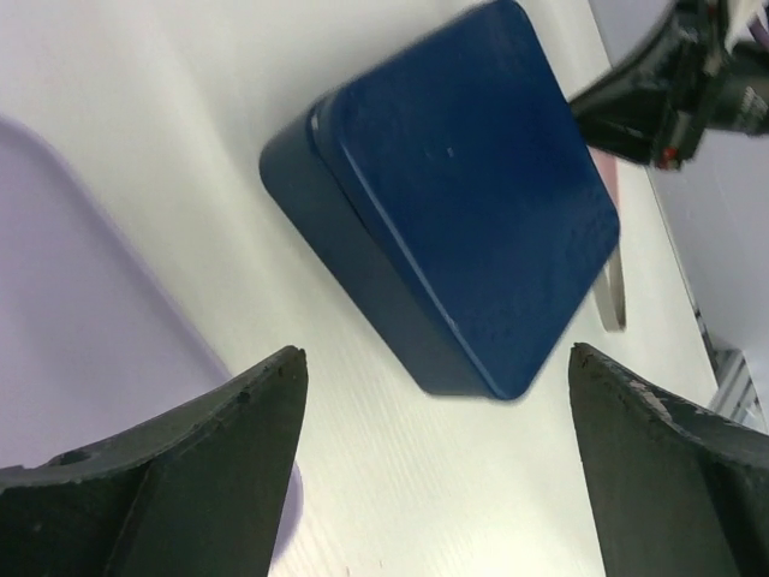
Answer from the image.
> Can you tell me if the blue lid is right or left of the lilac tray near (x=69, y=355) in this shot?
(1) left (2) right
(2) right
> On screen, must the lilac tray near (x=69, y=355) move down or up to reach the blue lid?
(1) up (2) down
(1) up
